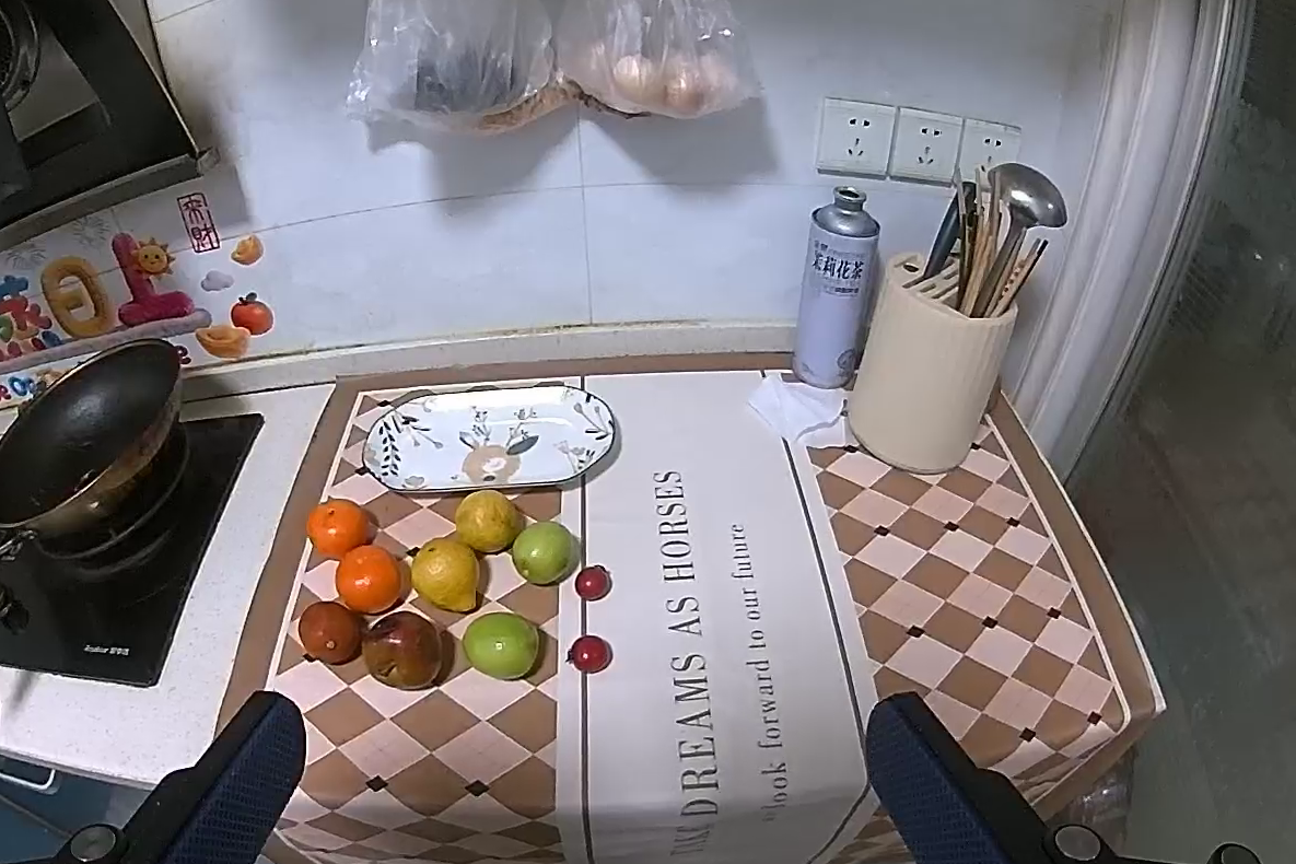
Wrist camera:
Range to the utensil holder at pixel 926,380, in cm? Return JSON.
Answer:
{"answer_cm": 61.1}
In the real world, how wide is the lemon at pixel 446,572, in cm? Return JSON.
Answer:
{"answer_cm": 6.1}
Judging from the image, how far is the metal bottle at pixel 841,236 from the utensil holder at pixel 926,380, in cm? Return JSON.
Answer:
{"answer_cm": 18.1}
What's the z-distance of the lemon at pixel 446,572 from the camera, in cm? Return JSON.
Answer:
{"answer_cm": 58.3}
